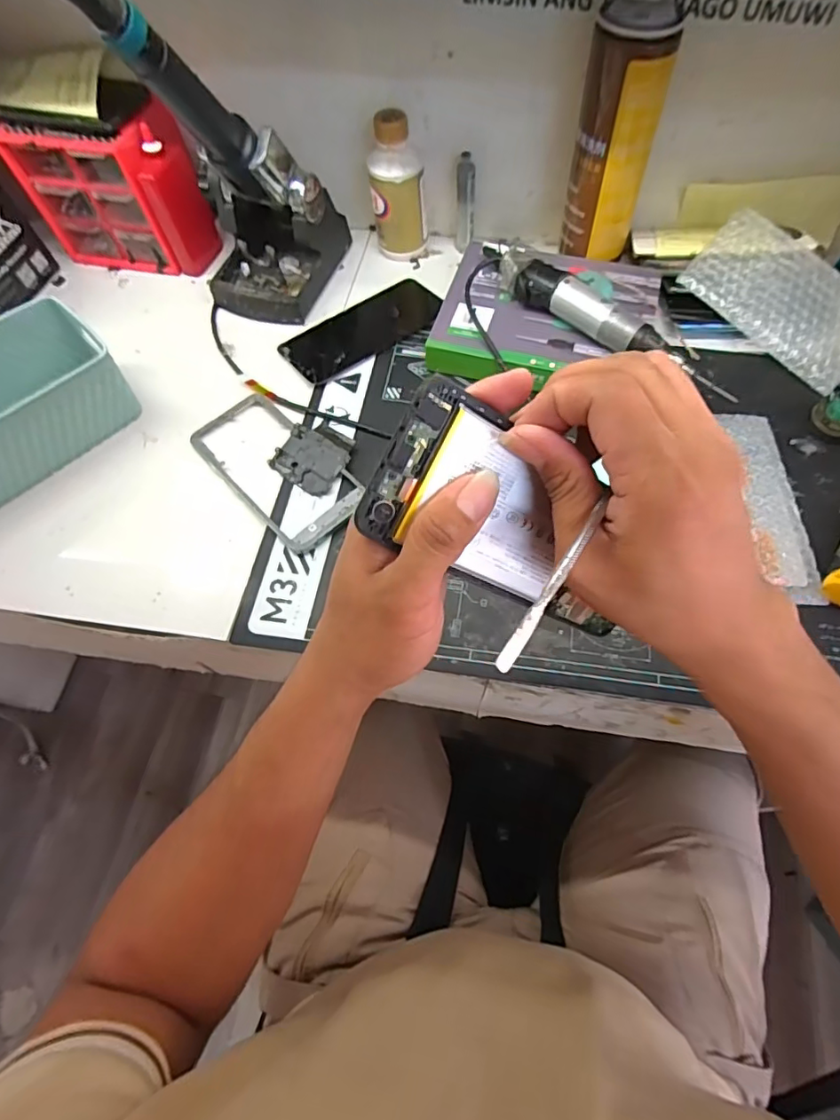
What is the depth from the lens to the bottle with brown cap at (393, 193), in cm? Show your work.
Edge pixels: (385, 108), (408, 260)
Physical span parallel to the image plane ≈ 14.9 cm
Span in pixels = √((408 - 385)² + (260 - 108)²) = 154 px
Focal length ≈ 540 px
Depth = focal length × physical span / span in pixels = 540 × 14.9 / 154 = 52.2 cm
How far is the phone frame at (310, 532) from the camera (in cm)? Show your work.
Edge pixels: (225, 410), (335, 530)
Physical span parallel to the image plane ≈ 13.5 cm
Span in pixels = √((335 - 225)² + (530 - 410)²) = 163 px
Depth = focal length × physical span / span in pixels = 540 × 13.5 / 163 = 44.7 cm
